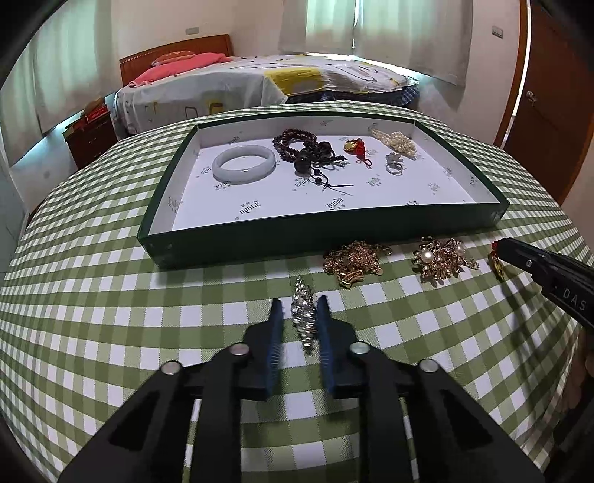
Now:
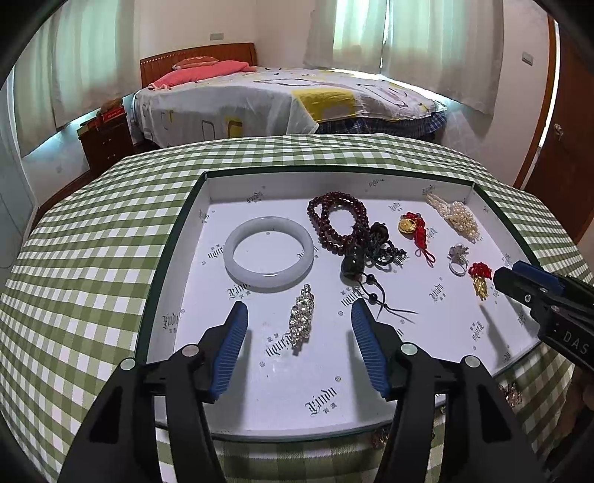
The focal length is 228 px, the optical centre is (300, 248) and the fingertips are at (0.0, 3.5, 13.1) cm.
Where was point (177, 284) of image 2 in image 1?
[179, 185]
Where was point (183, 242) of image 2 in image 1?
[182, 166]
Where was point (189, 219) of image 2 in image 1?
[186, 152]
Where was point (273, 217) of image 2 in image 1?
[247, 145]
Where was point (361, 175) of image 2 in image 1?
[314, 117]
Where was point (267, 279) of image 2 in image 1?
[243, 174]
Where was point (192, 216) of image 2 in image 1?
[188, 151]
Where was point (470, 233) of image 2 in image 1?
[408, 152]
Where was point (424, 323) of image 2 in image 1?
[361, 196]
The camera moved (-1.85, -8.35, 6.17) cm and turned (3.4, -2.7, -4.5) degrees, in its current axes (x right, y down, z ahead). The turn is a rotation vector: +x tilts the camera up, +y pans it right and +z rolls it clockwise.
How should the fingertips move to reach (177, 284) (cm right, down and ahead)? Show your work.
In image 1: (179, 185)
Lens distortion: too large to triangulate
Depth ≈ 14.0 cm
Right of the camera ≈ -8.5 cm
Down from the camera ≈ 2.5 cm
From the fingertips = (right, down, depth) - fingertips = (-8.5, 2.5, 14.0) - (0.0, 3.5, 13.1) = (-8.5, -1.0, 0.9) cm
If I closed now, would that point be between the fingertips? no
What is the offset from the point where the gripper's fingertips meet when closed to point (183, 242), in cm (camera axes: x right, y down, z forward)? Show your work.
In image 1: (182, 166)
Lens distortion: too large to triangulate
Depth ≈ 15.6 cm
Right of the camera ≈ -8.8 cm
Down from the camera ≈ -0.5 cm
From the fingertips = (right, down, depth) - fingertips = (-8.8, -0.5, 15.6) - (0.0, 3.5, 13.1) = (-8.8, -4.0, 2.5) cm
If I closed now, would that point be between the fingertips? no
